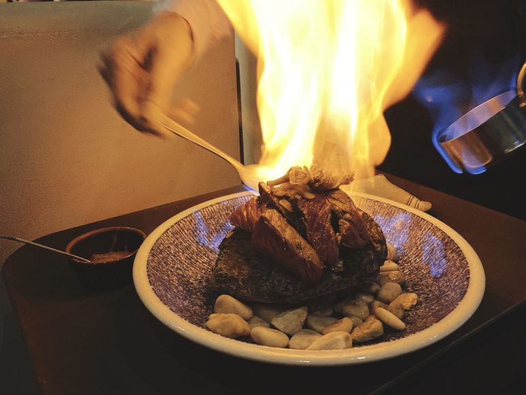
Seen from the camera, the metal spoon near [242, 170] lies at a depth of 0.573 m.
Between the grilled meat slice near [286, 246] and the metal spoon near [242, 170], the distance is 0.167 m.
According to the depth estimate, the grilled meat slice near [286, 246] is 0.423 m from the camera.
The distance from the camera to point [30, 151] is 0.708 m.
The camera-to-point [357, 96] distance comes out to 0.789 m.
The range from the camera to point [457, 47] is 0.658 m.
